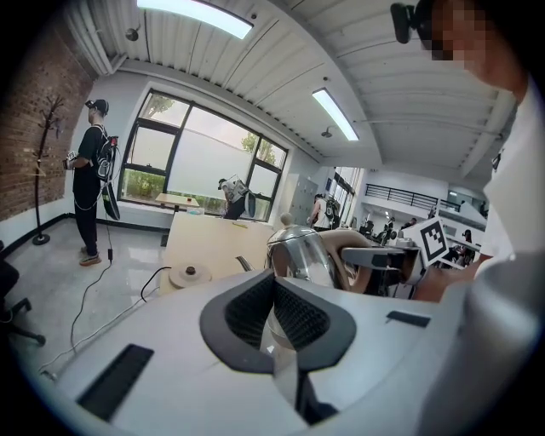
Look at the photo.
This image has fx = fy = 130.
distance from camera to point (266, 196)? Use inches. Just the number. 134.3
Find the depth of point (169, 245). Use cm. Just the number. 53.7
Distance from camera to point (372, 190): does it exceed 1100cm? Nope.
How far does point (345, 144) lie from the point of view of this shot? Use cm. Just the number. 260.9
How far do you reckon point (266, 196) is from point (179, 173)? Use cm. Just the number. 210.8
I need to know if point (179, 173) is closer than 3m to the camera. Yep.
